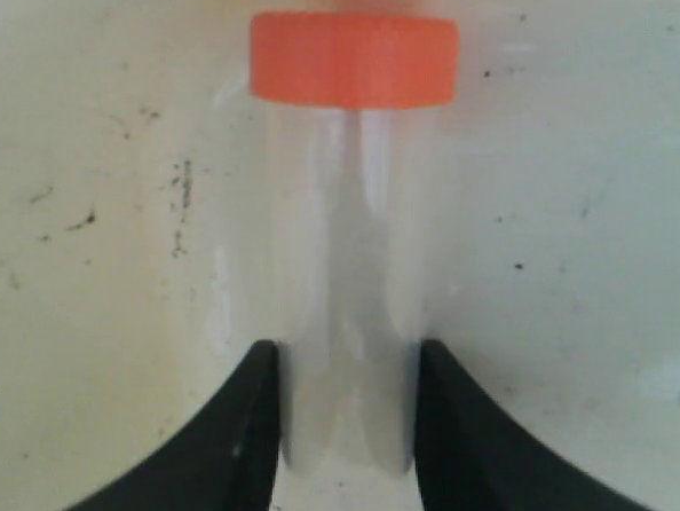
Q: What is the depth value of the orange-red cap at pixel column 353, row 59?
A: about 0.077 m
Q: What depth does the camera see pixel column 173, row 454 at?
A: about 0.073 m
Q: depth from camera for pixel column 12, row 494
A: about 0.104 m
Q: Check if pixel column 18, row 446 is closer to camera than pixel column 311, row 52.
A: no
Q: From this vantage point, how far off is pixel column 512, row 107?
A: about 0.092 m
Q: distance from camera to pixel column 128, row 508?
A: about 0.063 m
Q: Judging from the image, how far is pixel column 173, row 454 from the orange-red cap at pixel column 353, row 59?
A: about 0.057 m
